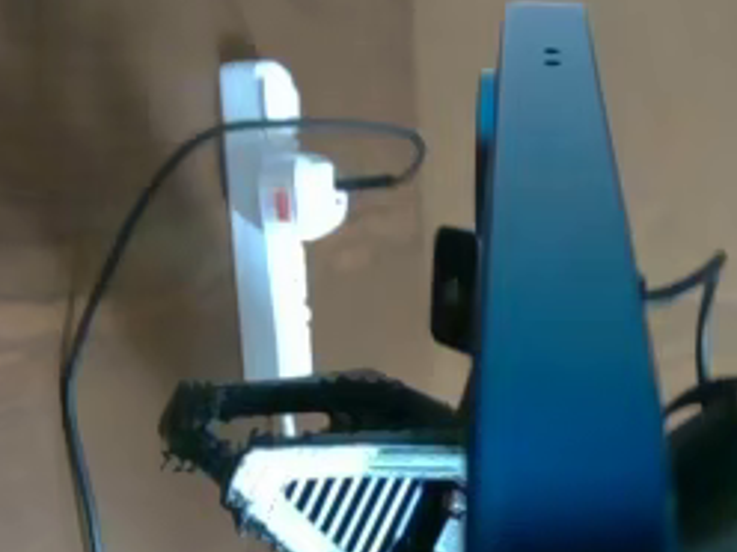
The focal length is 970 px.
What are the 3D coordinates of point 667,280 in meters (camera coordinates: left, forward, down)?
(-0.300, 0.937, 0.003)

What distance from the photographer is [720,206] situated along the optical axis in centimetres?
90.8

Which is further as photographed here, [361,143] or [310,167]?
[361,143]

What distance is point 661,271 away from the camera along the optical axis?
0.938 meters

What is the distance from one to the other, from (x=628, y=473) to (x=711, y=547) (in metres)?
0.292

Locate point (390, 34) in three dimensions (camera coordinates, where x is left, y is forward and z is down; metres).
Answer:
(-0.026, 0.940, -0.228)

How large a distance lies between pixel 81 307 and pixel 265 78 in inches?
7.86

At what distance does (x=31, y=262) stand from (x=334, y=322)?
365mm

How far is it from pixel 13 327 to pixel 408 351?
0.581 meters

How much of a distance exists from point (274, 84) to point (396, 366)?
1.297 feet

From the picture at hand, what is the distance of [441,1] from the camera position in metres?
1.003

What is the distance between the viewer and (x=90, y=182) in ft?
1.574

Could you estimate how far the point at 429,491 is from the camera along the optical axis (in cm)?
27.0

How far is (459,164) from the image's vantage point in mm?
1010

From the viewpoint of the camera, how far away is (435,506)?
0.271 metres

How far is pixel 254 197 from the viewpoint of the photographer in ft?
1.963

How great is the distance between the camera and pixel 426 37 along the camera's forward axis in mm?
1011

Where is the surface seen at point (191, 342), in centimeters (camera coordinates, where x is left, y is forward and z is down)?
(9.5, 56.5, 3.8)

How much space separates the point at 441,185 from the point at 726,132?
0.295 metres
